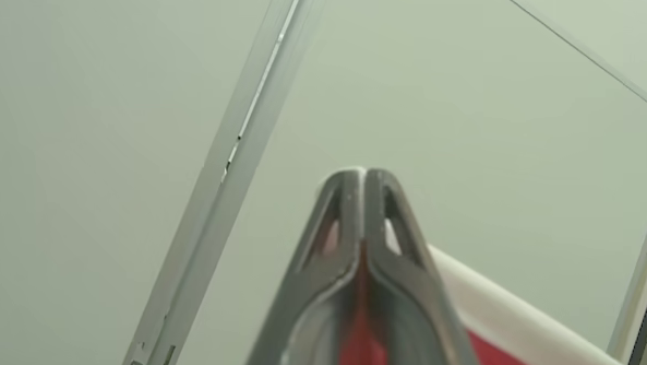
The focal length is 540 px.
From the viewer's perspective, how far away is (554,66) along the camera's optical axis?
1040 millimetres

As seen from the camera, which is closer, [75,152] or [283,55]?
[75,152]

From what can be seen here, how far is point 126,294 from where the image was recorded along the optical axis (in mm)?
729

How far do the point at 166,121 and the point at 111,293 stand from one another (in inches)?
9.43

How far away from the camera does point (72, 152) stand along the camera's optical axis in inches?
26.46

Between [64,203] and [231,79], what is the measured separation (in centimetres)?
27.1

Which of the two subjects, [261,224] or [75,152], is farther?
[261,224]

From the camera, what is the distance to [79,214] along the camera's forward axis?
68.7 cm

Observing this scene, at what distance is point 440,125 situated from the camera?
933mm

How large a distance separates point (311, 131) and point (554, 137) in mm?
550

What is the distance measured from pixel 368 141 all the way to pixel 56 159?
1.496 feet

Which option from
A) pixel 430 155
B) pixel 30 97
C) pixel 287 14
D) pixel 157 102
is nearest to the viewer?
pixel 30 97

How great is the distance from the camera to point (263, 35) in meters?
0.76

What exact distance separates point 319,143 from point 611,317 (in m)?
0.88

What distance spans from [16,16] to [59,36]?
0.161 feet

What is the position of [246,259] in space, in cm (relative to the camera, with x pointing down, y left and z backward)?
(11.4, 11.5, -80.6)

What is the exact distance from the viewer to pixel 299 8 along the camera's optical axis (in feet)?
2.55

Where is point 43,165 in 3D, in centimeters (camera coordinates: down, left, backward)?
(-2.2, 34.4, -66.0)

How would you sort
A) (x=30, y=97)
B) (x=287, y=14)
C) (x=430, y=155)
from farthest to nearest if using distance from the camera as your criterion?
(x=430, y=155) > (x=287, y=14) > (x=30, y=97)

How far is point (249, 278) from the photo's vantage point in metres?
0.81

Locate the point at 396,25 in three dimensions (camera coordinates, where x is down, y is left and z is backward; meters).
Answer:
(-0.260, -0.121, -0.861)

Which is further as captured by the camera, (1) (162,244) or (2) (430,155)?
(2) (430,155)

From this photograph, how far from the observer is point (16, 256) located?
661 millimetres
